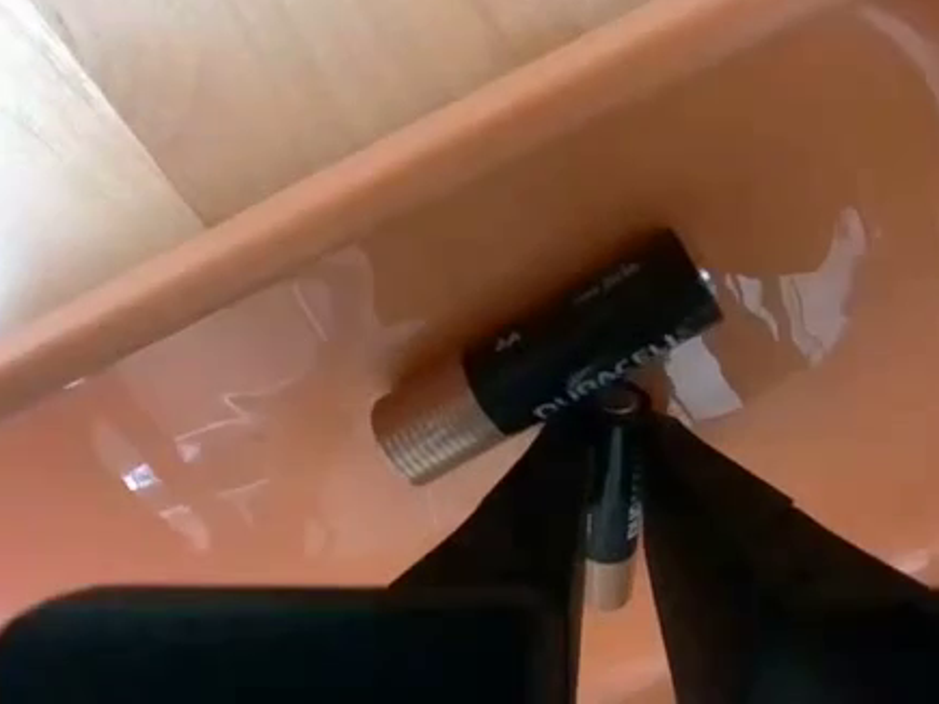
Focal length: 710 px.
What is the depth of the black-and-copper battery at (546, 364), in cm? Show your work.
Real span ≈ 1.3 cm
Opposite edges: (520, 318), (569, 404)
Span in pixels = √((569 - 520)² + (404 - 318)²) = 99 px
Depth = focal length · real span / span in pixels = 710 · 1.3 / 99 = 9.3 cm
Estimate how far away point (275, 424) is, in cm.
10.3
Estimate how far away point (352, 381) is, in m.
0.101
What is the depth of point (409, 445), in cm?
9.9
